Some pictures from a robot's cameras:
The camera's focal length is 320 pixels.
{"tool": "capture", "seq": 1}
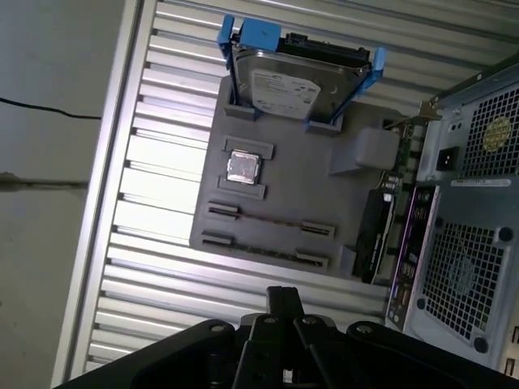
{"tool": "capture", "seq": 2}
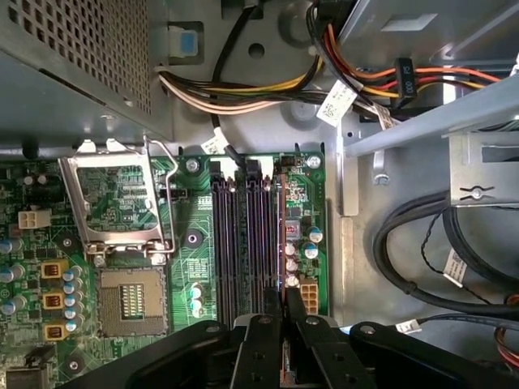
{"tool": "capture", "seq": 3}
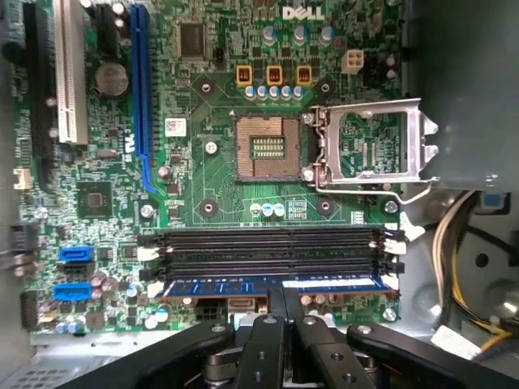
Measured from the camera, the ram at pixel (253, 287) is 19.1cm away.
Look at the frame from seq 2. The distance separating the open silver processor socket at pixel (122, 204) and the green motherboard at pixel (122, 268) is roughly 3.9cm.
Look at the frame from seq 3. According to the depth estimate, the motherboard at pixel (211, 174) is 20.4cm from the camera.
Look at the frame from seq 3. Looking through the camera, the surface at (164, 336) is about 21.5cm away.
